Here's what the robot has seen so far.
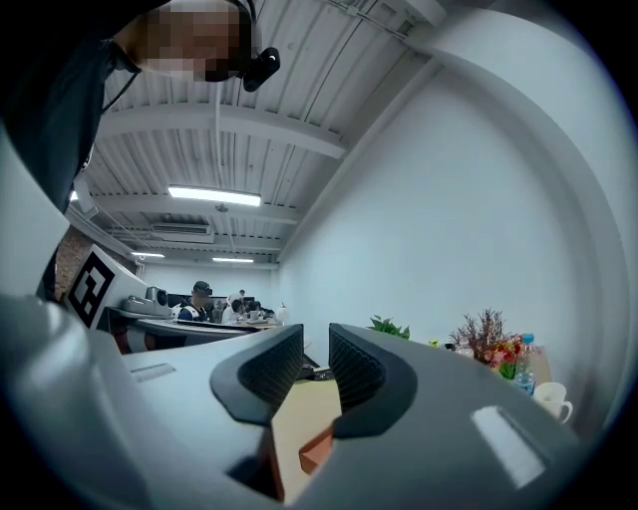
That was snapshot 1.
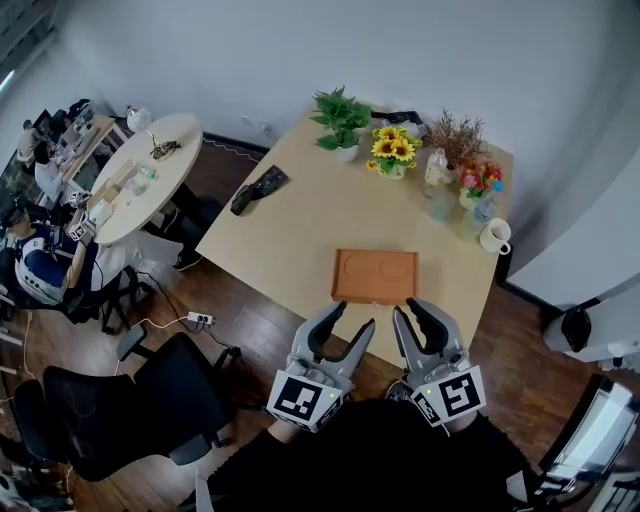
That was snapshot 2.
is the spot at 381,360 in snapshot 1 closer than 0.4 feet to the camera Yes
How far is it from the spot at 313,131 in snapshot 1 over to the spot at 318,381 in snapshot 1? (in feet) 7.1
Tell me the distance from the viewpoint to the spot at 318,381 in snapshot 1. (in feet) 2.0
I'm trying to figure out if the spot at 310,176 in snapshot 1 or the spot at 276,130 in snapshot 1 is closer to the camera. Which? spot at 276,130 in snapshot 1
